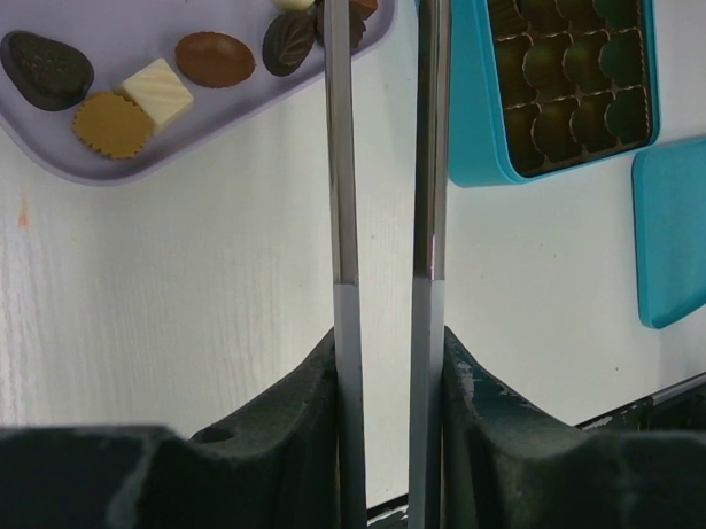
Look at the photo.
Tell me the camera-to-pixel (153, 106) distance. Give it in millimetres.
about 236mm
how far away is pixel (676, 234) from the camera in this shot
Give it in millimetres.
about 500mm
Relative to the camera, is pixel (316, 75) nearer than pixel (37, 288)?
nope
